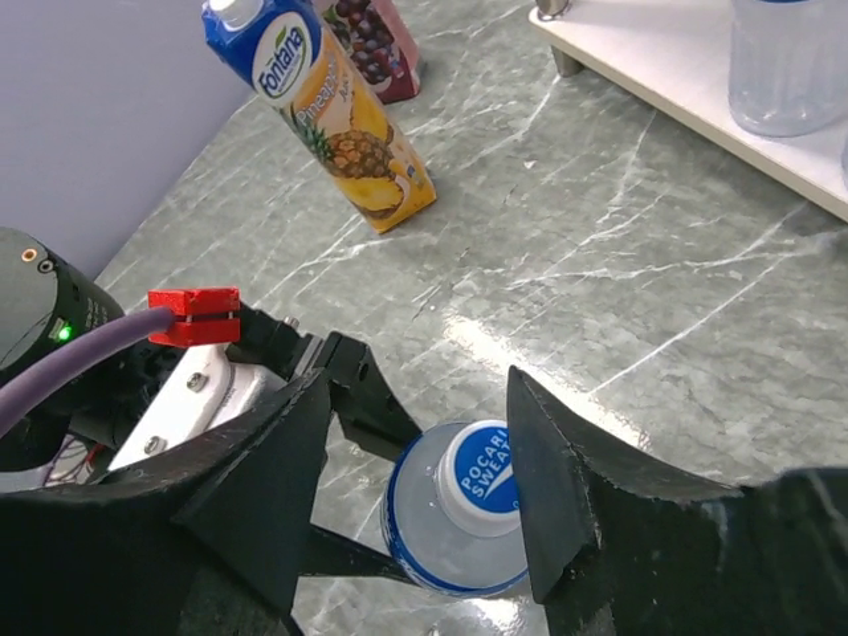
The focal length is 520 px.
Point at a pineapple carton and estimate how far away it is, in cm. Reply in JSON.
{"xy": [274, 43], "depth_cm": 35.1}
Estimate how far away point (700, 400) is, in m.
0.331
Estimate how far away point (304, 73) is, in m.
0.370
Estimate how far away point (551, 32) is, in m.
0.444
